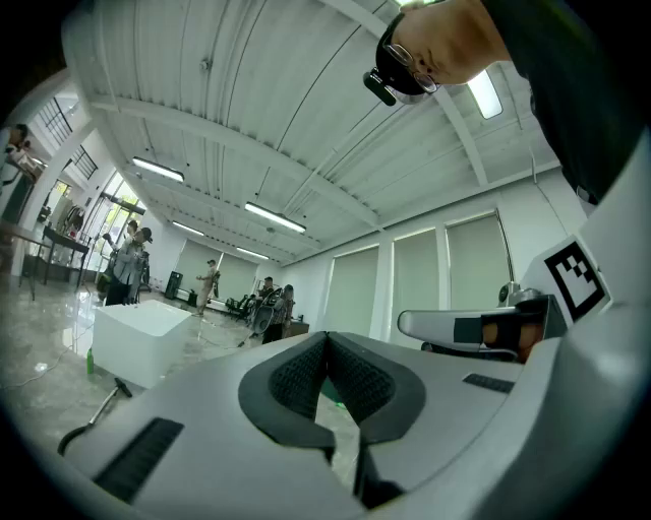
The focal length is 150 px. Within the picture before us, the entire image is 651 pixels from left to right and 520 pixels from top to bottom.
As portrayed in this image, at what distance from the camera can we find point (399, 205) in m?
2.297

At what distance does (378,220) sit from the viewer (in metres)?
2.635

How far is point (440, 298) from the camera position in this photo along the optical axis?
171.1 cm

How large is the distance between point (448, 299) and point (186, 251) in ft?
23.327

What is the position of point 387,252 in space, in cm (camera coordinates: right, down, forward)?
(107.4, -12.1, 259.9)

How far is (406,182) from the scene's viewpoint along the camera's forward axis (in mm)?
1839

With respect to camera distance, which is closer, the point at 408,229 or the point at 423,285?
the point at 423,285

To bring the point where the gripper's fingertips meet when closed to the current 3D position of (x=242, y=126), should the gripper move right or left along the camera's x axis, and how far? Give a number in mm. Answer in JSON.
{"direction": "left", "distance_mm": 1019}

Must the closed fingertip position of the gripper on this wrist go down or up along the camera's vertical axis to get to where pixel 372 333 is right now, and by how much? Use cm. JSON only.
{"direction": "down", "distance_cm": 114.1}

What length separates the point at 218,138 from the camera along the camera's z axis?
1.329 m

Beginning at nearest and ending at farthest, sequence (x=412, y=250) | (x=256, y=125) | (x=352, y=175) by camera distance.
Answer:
(x=256, y=125)
(x=352, y=175)
(x=412, y=250)

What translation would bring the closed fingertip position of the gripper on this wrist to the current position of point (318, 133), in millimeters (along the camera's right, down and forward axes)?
(-87, -1469, 1337)

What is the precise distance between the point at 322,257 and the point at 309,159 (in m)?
2.778

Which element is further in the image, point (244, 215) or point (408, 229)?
point (244, 215)

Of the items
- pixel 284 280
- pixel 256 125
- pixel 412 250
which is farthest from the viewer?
pixel 284 280

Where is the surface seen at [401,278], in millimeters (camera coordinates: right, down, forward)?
(1226, 320, 2351)

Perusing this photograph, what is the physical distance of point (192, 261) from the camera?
4.493 metres

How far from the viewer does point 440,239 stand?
6.293 feet

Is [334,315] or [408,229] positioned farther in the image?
[334,315]

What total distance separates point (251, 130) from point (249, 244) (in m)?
4.079

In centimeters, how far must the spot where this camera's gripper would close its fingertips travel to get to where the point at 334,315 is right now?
343.4

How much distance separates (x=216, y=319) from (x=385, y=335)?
5.030 meters

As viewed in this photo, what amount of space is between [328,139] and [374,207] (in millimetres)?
1362

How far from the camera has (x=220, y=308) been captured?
519.2 cm

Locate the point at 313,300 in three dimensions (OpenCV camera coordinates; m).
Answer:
(-0.320, 1.083, 3.972)

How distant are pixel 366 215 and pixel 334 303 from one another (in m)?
2.058

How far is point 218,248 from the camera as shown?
15.810 ft
